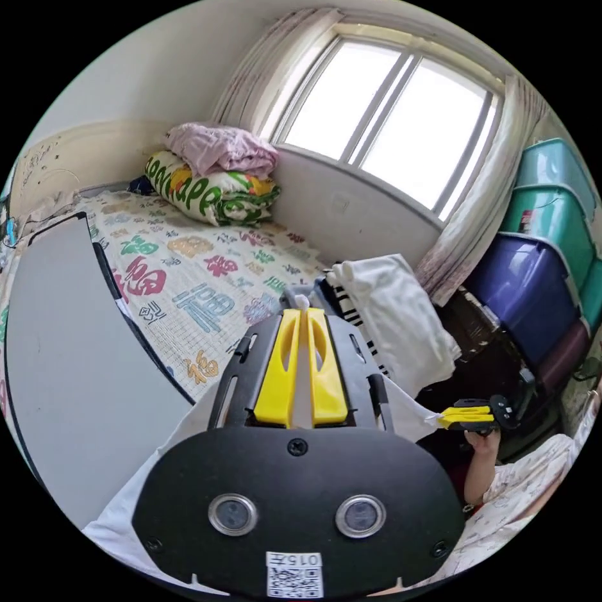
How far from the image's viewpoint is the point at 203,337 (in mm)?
409

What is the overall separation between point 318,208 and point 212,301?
0.99 m

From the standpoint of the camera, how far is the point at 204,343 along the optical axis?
15.58 inches

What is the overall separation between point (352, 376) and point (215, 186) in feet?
3.50

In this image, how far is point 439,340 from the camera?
1.288 ft

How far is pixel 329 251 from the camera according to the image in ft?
4.13

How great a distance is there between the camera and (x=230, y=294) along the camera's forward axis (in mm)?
571

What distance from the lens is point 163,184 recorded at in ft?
2.82

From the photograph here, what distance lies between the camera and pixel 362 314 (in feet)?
1.38

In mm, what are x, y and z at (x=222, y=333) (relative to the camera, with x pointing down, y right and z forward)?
(84, -207, 446)

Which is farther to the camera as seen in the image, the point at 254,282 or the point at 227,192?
the point at 227,192

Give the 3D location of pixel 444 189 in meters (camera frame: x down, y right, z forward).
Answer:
(-0.813, 1.028, 0.899)

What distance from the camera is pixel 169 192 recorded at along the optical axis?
861 mm

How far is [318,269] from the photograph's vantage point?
40.63 inches

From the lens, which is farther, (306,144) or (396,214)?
(306,144)

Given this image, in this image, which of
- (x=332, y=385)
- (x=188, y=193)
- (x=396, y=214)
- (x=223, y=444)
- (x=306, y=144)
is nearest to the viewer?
(x=223, y=444)

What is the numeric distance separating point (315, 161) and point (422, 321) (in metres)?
1.18

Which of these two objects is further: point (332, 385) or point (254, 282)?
point (254, 282)

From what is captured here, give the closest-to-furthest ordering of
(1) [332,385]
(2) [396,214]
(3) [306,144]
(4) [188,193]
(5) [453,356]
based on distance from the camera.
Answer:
(1) [332,385] → (5) [453,356] → (4) [188,193] → (2) [396,214] → (3) [306,144]

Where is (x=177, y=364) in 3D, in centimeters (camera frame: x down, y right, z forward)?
(13.7, -27.1, 32.7)

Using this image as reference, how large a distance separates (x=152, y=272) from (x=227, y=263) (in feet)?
0.98

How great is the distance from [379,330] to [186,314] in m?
0.50

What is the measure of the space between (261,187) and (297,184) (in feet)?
0.85
